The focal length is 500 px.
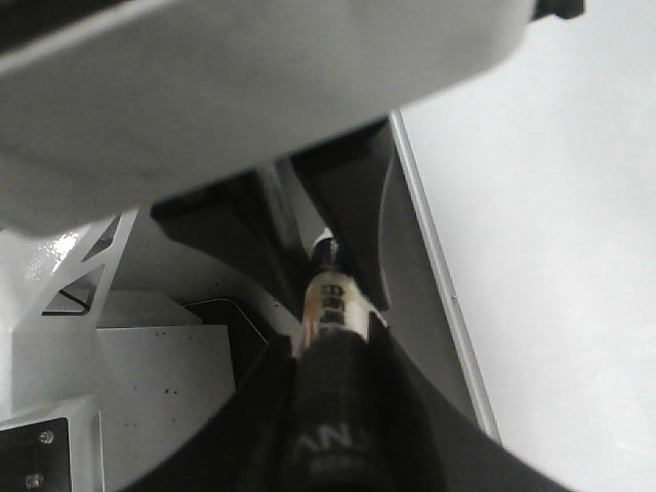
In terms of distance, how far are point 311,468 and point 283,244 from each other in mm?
81

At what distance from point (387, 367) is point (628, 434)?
12.50 inches

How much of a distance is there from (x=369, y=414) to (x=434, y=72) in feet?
0.18

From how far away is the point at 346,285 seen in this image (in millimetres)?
141

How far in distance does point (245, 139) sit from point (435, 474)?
2.15 inches

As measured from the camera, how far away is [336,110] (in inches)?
3.14

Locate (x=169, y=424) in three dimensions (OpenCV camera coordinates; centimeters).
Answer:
(-20.2, 24.8, 66.1)

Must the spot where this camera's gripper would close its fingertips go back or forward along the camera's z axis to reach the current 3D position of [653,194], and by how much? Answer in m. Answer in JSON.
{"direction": "forward", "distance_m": 0.207}

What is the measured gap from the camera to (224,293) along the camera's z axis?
1.15 m

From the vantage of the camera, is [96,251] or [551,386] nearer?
[551,386]

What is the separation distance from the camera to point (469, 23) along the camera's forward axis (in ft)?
0.23

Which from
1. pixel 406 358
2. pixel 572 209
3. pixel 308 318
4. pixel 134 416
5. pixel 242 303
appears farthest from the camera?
pixel 242 303

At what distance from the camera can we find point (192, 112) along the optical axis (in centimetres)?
7.3

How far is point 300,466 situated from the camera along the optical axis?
66 mm

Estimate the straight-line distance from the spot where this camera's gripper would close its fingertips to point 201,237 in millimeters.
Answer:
51

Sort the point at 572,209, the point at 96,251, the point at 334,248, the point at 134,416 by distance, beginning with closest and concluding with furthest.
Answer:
1. the point at 334,248
2. the point at 572,209
3. the point at 96,251
4. the point at 134,416

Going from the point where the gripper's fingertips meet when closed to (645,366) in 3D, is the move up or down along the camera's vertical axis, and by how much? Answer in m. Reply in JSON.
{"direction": "down", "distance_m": 0.052}

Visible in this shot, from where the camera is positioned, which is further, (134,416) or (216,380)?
(216,380)

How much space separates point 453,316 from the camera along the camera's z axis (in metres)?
0.46

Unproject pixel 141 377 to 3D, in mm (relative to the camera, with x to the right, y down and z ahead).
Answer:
(-226, 178, 629)

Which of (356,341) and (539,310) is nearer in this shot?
(356,341)

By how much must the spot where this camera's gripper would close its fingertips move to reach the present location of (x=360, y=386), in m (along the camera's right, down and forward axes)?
(0.003, -0.006, -0.029)

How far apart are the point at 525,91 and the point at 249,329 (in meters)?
0.74

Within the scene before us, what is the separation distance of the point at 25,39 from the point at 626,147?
36.5 centimetres

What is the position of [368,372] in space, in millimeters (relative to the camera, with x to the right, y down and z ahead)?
(8, 26, 94)

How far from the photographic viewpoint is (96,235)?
18.00 inches

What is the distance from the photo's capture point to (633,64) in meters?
0.33
